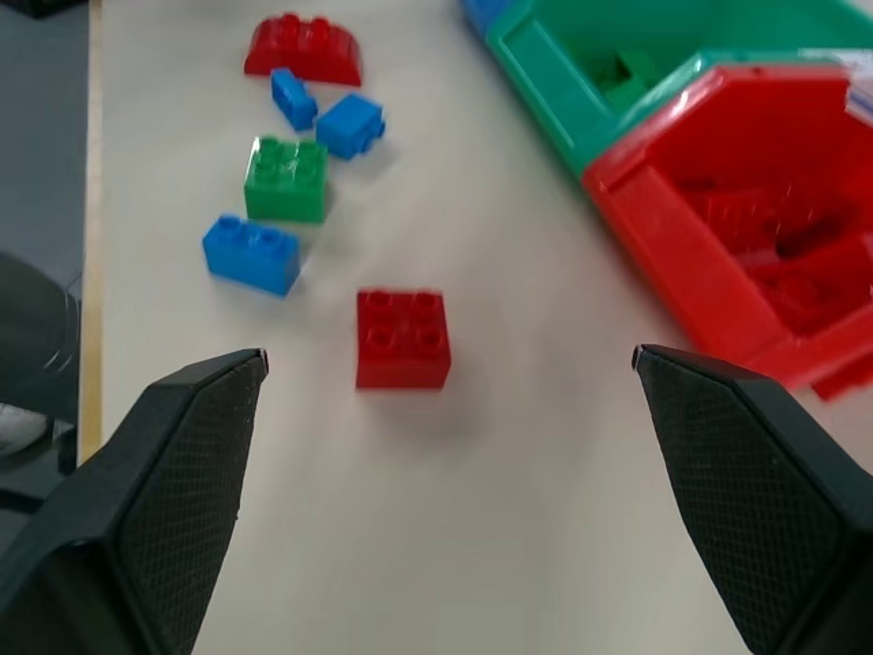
Prompt: Is a right pan the correct fix for the green block near [287, 178] being off-centre?
Response: no

Prompt: Right or left: which direction should I push the small blue block near [255, 255] to widen its gap from the photo's centre line?
Response: left

Prompt: Which side of the small blue block near [255, 255], right or left in the camera view, faces away from the red block near [404, 354]?
Response: left

